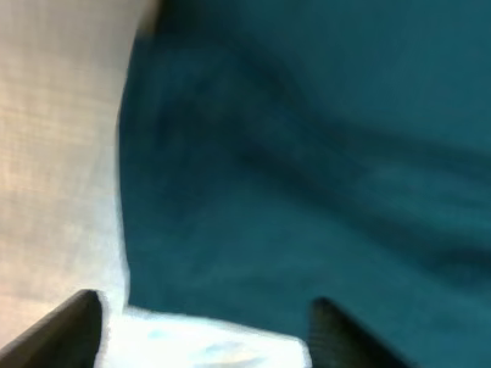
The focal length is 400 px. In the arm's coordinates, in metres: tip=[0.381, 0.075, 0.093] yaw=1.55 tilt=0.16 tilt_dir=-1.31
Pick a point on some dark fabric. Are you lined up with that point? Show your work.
Dark fabric: at (358, 117)
Where the gripper would land: (239, 144)
Offset right in the image ~ 0.049 m
Offset up in the image ~ 0.017 m
Image right, in the arm's axes = (cos(yaw), sin(yaw)) = (cos(1.55), sin(1.55)) = (0.021, 1.000)
Image up, in the arm's axes = (-sin(yaw), cos(yaw)) = (-1.000, 0.021)
Move = offset right * image right + offset up * image up = 0.049 * (0.021, 1.000) + 0.017 * (-1.000, 0.021) = (-0.016, 0.049) m
New position = tip + move = (0.381, 0.075) + (-0.016, 0.049) = (0.365, 0.124) m
Length of the move = sqrt((-0.016)**2 + 0.049**2) = 0.052 m
Lined up (within 0.02 m)? 0.052 >= 0.02, so no
